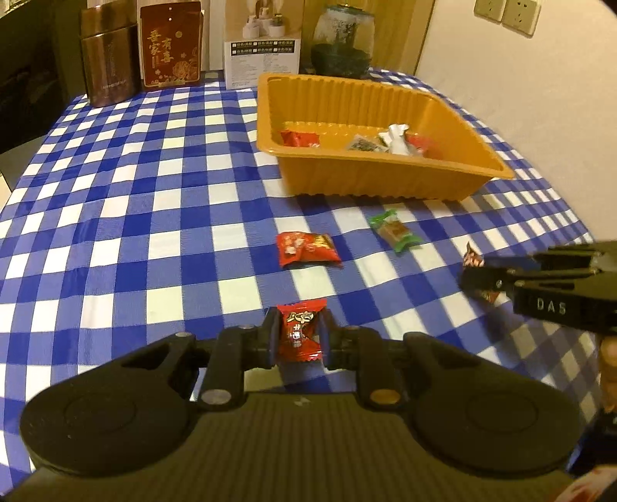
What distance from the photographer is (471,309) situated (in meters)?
0.205

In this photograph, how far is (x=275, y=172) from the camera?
0.293m

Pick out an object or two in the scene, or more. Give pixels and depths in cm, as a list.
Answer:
- orange tray (385,181): 25.7 cm
- red box (170,48): 37.0 cm
- green-wrapped candy (393,230): 23.6 cm
- brown tin (108,65): 32.9 cm
- wall (520,77): 37.6 cm
- bright red candy (300,328): 14.3 cm

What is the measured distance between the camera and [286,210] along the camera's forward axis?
25.8 cm

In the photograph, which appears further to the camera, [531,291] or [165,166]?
[165,166]

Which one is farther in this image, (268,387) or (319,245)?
(319,245)

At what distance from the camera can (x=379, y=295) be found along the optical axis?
209 mm

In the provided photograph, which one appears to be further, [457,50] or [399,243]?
[457,50]

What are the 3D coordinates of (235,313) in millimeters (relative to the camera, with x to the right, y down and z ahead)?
(-43, 47, 187)

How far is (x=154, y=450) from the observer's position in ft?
0.129

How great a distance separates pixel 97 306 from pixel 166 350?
0.138m

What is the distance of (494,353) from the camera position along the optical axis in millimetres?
178

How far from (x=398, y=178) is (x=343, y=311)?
13.6cm

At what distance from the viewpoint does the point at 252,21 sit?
1.169 ft

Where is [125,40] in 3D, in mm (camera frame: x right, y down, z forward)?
(-292, -339, 323)

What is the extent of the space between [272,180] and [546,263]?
0.263m

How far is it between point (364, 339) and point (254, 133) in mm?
315

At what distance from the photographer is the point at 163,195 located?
0.250 meters
